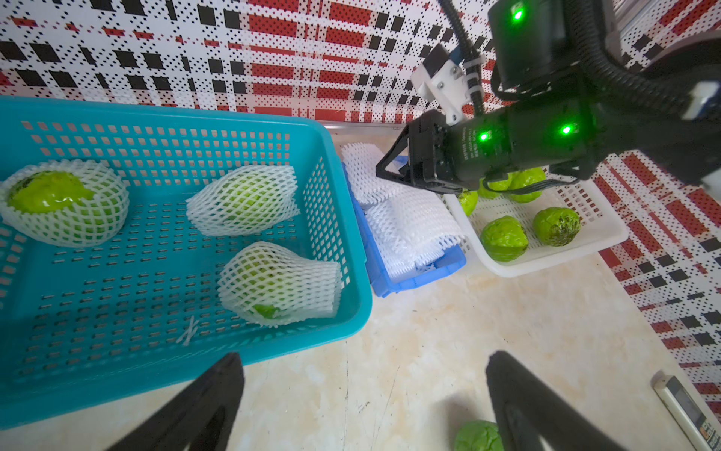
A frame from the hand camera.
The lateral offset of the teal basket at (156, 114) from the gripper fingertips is 22.4 centimetres left.
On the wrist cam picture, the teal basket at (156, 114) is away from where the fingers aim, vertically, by 6.3 centimetres up.
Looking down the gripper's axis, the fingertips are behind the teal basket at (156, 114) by 23.1 centimetres.
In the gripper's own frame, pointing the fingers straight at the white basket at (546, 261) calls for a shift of 24.4 centimetres right and 10.9 centimetres down.
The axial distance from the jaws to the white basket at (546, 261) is 21.8 centimetres.
